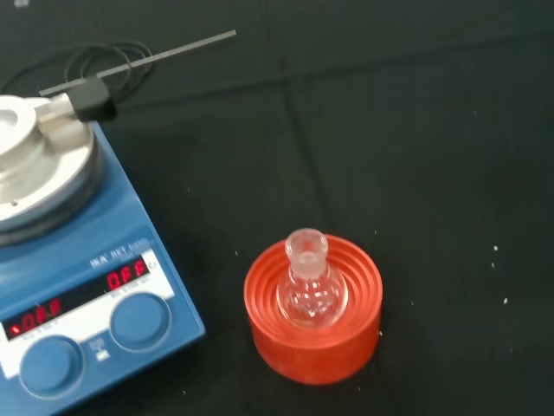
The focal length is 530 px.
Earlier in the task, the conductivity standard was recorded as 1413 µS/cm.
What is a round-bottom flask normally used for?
Holding, mixing or heating liquids
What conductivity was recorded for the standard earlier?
The conductivity standard was recorded as 1413 µS/cm.
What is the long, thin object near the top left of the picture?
It is a thin metal rod, which looks like a probe, lying near a coiled black cable.
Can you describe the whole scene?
A blue laboratory device with knobs and a red digital display sits on a dark surface at the left. A small clear glass flask rests in a round red holder near the bottom centre. A thin metal rod and a coiled black cable lie near the top left, and a few white specks are scattered on the right.
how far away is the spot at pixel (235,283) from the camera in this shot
42.5 cm
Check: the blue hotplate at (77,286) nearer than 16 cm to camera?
no
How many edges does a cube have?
A cube has 12 edges.
